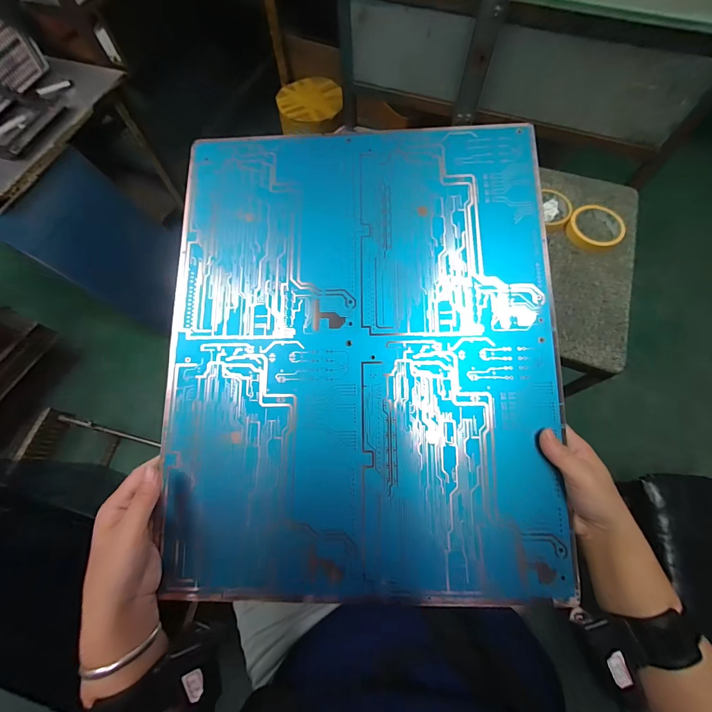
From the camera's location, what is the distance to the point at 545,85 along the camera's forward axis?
561 mm

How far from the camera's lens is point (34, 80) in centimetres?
81.0

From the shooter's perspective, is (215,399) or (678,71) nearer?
(215,399)

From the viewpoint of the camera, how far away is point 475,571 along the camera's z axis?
1.033 ft

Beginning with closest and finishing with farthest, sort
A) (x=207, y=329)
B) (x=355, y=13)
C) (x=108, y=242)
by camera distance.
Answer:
(x=207, y=329)
(x=355, y=13)
(x=108, y=242)

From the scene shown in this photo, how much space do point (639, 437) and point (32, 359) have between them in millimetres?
1733

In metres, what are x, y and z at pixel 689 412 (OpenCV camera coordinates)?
(1.101, 0.187, 1.086)

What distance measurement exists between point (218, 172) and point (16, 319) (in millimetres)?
884

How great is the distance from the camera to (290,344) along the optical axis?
1.173 ft

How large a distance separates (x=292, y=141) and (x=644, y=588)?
0.59m

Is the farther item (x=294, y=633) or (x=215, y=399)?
(x=294, y=633)

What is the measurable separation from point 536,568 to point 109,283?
1.32 meters

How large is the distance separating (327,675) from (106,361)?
115.4 centimetres

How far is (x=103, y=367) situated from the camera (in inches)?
43.18

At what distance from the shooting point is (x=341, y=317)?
360 mm

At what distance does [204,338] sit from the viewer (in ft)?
1.19

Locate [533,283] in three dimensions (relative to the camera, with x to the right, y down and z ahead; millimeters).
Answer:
(190, -77, 352)

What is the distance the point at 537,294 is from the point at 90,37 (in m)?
1.20

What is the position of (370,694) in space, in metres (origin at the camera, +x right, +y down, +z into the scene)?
(0.014, 0.330, 0.320)

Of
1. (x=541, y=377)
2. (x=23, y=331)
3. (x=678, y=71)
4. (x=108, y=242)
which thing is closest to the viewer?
(x=541, y=377)

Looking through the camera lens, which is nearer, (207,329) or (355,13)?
(207,329)

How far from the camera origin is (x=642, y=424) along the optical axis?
3.099 ft

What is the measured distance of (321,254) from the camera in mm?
374
